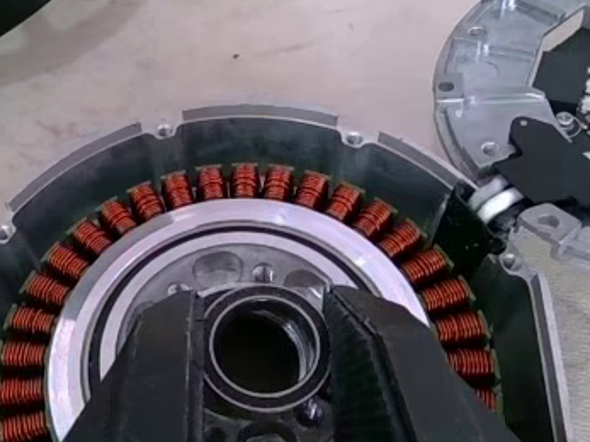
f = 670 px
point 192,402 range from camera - 69 mm
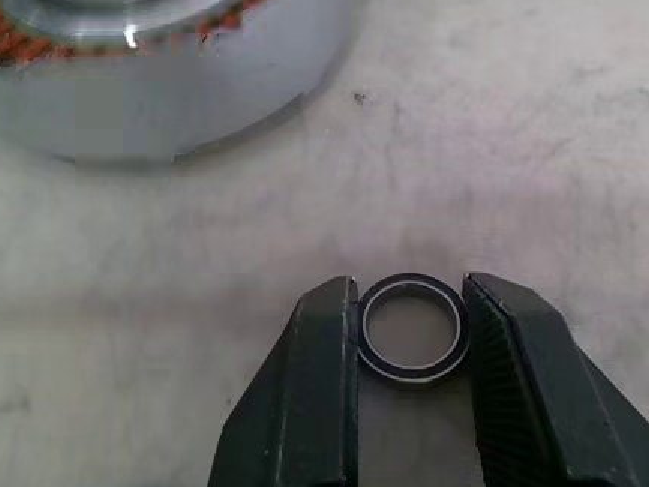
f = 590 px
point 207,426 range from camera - 93 mm
